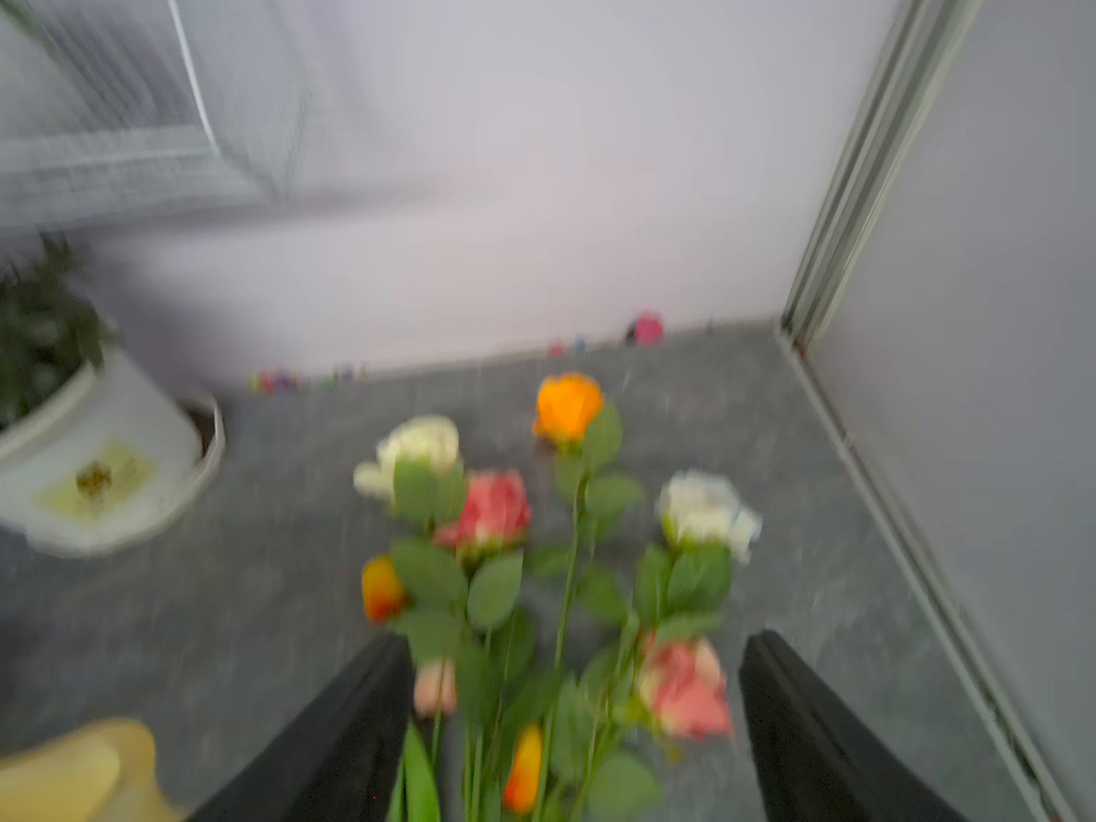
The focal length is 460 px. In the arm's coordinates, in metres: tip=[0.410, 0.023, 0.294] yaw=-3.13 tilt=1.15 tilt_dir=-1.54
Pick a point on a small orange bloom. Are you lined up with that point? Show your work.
Small orange bloom: pixel (383, 591)
Spot straight below the gripper: (591, 758)
Offset right in the image ≈ -0.158 m
Offset up in the image ≈ 0.097 m
Image right, in the arm's axes = (cos(yaw), sin(yaw)) = (cos(-3.13), sin(-3.13)) = (-1.000, -0.012)
Image up, in the arm's axes = (-sin(yaw), cos(yaw)) = (0.012, -1.000)
Move = offset right · image right + offset up · image up = -0.158 · (-1.000, -0.012) + 0.097 · (0.012, -1.000) = (0.159, -0.095) m
New position = tip + move = (0.410, 0.023) + (0.159, -0.095) = (0.569, -0.072) m
Length of the move = √(0.159² + (-0.095)²) = 0.185 m
Lined up (within 0.02 m)? 0.185 ≥ 0.02, so no
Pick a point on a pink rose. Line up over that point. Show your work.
Pink rose: pixel (681, 679)
Spot straight below the gripper: (591, 758)
Offset right in the image ≈ 0.058 m
Offset up in the image ≈ 0.036 m
Image right, in the arm's axes = (cos(yaw), sin(yaw)) = (cos(-3.13), sin(-3.13)) = (-1.000, -0.012)
Image up, in the arm's axes = (-sin(yaw), cos(yaw)) = (0.012, -1.000)
Move = offset right · image right + offset up · image up = 0.058 · (-1.000, -0.012) + 0.036 · (0.012, -1.000) = (-0.058, -0.037) m
New position = tip + move = (0.410, 0.023) + (-0.058, -0.037) = (0.352, -0.014) m
Length of the move = √((-0.058)² + (-0.037)²) = 0.069 m
Lined up before the move (within 0.02 m)? 0.069 ≥ 0.02, so no
